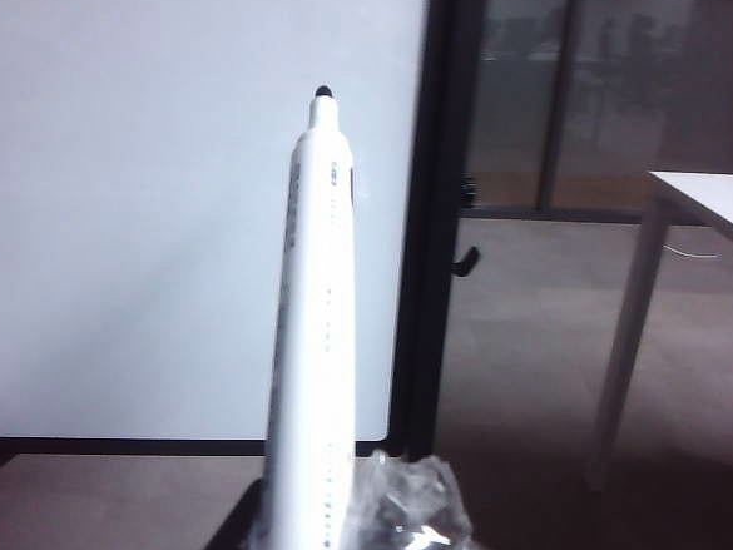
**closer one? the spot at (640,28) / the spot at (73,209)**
spot at (73,209)

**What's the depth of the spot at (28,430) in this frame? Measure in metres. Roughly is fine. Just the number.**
0.48

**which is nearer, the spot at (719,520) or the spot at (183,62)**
spot at (183,62)

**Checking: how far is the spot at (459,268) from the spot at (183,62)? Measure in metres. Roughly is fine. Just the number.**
0.24

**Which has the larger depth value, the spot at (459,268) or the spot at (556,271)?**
spot at (556,271)

